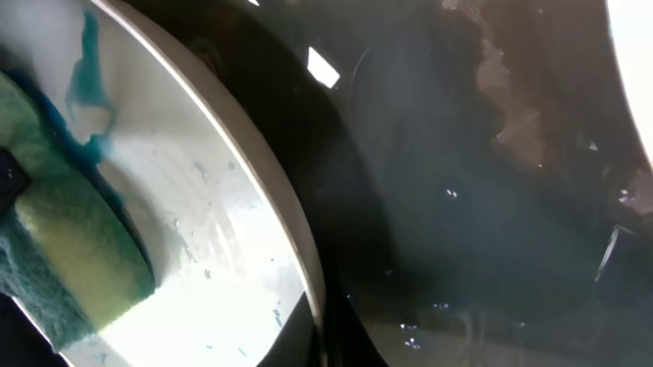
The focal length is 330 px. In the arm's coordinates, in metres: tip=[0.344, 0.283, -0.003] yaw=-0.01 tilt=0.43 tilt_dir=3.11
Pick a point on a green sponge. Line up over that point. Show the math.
Green sponge: at (76, 274)
Going straight down, the gripper lands at: (329, 293)
Offset right in the picture ≈ -0.088 m
Offset up in the picture ≈ -0.008 m (measured parallel to the ground, though from here the point appears above the landing spot)
Picture right, in the arm's axes = (cos(yaw), sin(yaw)) = (cos(-0.01), sin(-0.01)) = (1.000, -0.010)
Picture up, in the arm's axes = (-sin(yaw), cos(yaw)) = (0.010, 1.000)
Move = offset right · picture right + offset up · picture up = -0.088 · (1.000, -0.010) + (-0.008) · (0.010, 1.000) = (-0.088, -0.007) m
New position = tip + move = (0.344, 0.283) + (-0.088, -0.007) = (0.256, 0.276) m
Distance to move = √((-0.088)² + (-0.007)²) = 0.088 m
Lined up already (within 0.02 m)? 0.088 ≥ 0.02, so no
